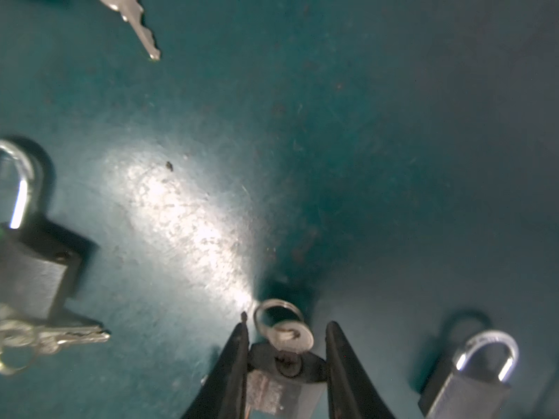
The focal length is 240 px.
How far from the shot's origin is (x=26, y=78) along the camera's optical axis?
92mm

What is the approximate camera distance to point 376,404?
2.16 inches

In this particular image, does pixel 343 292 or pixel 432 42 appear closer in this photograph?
pixel 432 42

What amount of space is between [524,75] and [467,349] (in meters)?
0.11

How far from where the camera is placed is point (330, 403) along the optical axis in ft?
0.24

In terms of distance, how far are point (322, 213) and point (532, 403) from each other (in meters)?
0.15

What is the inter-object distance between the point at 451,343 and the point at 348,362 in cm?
7.7

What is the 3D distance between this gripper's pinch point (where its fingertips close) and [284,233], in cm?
3.8

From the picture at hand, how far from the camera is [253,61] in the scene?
86 mm

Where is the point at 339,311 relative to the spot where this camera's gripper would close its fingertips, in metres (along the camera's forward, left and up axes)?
(0.014, -0.025, 0.003)

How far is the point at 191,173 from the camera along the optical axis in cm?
9.8

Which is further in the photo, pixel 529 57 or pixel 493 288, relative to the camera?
pixel 493 288

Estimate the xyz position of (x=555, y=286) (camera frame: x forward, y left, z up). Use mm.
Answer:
(102, -124, -32)

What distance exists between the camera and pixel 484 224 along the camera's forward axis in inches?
3.80

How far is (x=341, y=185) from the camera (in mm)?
95

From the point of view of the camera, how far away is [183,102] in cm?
9.1

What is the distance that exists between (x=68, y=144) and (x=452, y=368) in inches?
7.40

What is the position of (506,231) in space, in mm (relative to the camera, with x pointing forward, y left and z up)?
(97, -96, -9)

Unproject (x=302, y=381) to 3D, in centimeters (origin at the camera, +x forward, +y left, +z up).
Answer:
(8.6, -0.9, -5.8)

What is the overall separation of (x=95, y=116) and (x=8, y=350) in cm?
12.3

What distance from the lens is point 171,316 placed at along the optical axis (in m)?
0.12

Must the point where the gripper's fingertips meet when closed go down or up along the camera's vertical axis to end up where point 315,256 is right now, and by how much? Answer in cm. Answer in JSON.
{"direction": "up", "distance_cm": 2.8}

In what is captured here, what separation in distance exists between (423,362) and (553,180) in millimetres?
94

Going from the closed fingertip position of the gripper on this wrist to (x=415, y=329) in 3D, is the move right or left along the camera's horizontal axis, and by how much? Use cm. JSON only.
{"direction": "right", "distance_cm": 6.2}
